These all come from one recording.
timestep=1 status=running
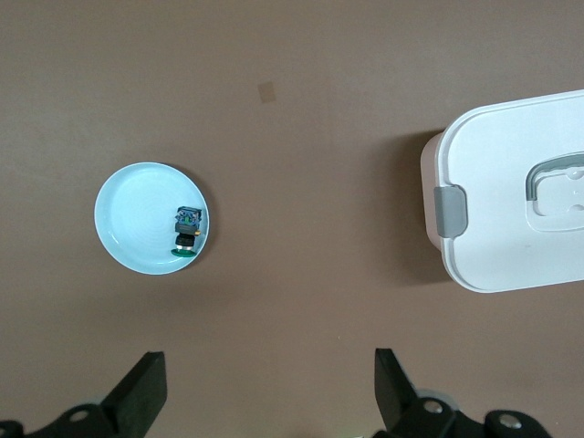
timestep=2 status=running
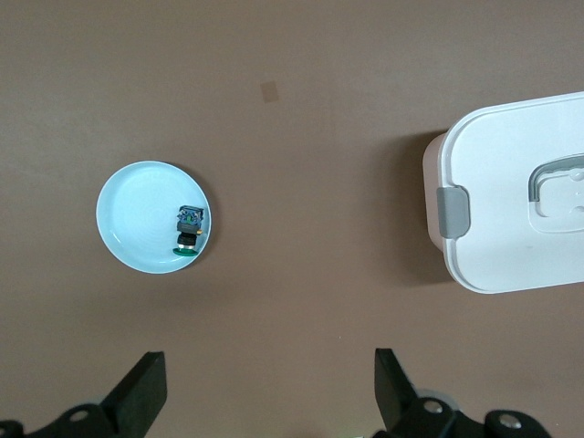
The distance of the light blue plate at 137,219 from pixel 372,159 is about 15.8 inches.
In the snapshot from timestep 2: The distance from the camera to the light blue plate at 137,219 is 23.2 inches.
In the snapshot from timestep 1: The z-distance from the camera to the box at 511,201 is 17.0 inches.
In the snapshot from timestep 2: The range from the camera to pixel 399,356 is 25.2 inches.
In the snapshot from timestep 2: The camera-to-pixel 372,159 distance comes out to 22.6 inches.
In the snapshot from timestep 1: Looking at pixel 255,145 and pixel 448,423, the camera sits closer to pixel 448,423.
